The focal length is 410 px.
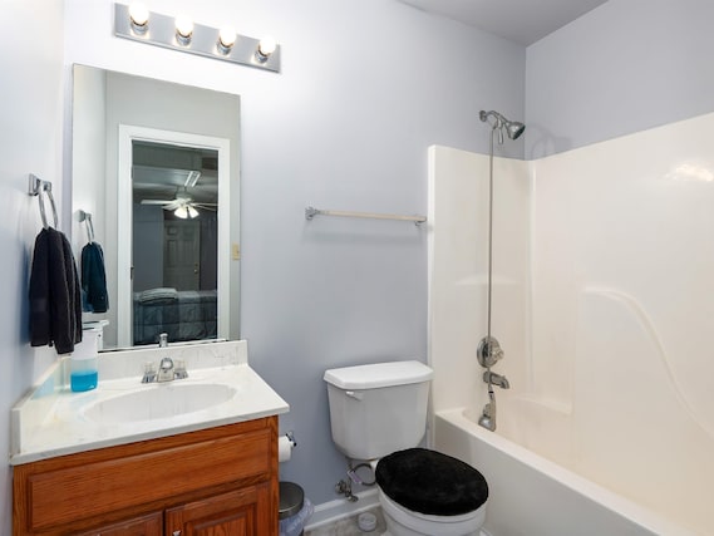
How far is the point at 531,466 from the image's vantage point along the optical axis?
1.62 metres

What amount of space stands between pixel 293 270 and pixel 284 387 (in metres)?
0.53

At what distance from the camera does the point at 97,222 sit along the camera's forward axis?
153 centimetres

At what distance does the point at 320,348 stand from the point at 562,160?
68.3 inches

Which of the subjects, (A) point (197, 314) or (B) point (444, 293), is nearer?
(A) point (197, 314)

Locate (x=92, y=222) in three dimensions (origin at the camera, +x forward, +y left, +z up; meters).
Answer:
(1.52, 0.99, 0.17)

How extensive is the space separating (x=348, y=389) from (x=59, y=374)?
1064 mm

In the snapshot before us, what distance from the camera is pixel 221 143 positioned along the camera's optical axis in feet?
5.59

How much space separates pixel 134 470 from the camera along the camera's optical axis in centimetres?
111

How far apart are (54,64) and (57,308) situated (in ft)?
2.74

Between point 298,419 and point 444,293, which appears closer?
point 298,419

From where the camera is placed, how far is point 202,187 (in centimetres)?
168

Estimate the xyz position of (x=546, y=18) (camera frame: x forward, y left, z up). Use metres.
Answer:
(2.31, -1.07, 1.41)

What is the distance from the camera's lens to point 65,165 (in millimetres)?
1459

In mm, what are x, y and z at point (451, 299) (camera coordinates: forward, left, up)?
(2249, -516, -172)

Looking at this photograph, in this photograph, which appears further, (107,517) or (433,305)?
(433,305)

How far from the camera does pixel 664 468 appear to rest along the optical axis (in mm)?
1819

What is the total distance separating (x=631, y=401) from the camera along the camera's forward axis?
6.45 feet

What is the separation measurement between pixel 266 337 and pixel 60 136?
42.0 inches

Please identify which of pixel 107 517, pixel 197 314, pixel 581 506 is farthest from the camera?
pixel 197 314

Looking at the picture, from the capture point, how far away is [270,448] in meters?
1.31

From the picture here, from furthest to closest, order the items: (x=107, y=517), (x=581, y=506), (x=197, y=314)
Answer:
(x=197, y=314), (x=581, y=506), (x=107, y=517)

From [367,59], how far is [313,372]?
1.55 metres
